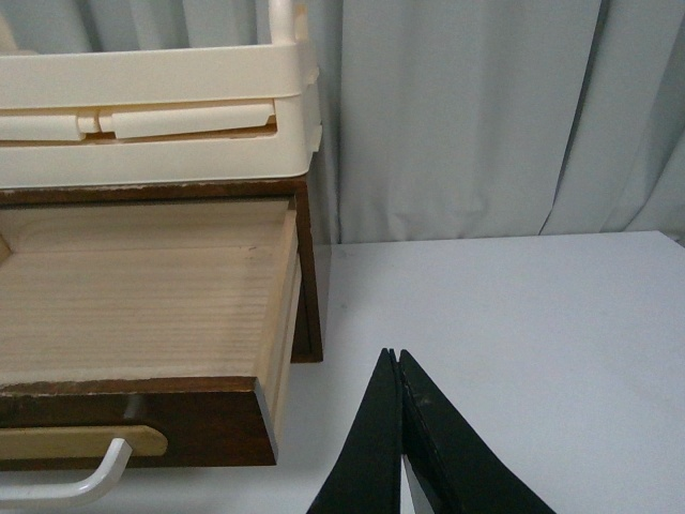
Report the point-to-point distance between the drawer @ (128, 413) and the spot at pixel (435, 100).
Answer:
51.6 centimetres.
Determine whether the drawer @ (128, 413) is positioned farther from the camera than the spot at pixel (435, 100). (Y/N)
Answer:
N.
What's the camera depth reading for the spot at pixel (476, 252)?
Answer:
67.9 centimetres.
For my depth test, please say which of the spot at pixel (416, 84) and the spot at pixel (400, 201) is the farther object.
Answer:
The spot at pixel (400, 201).
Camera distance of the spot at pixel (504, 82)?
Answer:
55.9 centimetres.
